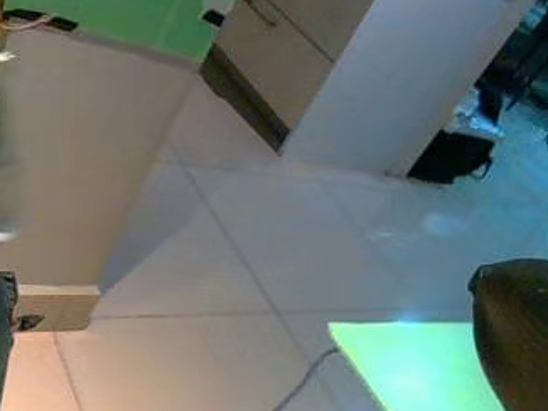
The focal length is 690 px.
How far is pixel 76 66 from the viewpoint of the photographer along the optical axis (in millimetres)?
845

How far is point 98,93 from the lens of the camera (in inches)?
34.81

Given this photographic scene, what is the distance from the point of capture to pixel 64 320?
3.612 feet

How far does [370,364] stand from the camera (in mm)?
536

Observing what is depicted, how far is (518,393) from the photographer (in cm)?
9.4

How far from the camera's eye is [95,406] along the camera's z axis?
3.402ft

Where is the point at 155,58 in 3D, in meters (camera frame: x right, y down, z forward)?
(-0.157, -0.195, 0.890)

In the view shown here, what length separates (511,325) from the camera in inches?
3.71

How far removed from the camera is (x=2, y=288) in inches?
3.48

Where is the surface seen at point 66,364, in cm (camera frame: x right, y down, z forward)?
(-33.6, 25.8, 106.9)

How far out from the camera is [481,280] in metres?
0.104
